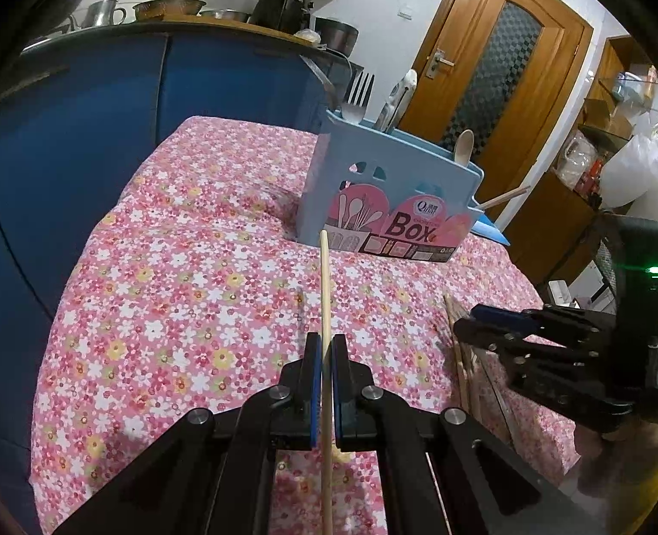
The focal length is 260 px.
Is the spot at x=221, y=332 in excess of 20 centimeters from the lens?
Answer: Nope
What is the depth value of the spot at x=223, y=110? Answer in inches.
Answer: 22.9 inches
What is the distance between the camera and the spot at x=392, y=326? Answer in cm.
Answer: 19.5 centimeters
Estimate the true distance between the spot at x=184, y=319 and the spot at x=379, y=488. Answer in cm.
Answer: 15.5 centimeters
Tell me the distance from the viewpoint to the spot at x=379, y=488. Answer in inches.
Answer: 4.2 inches
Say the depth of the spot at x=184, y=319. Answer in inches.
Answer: 5.7 inches
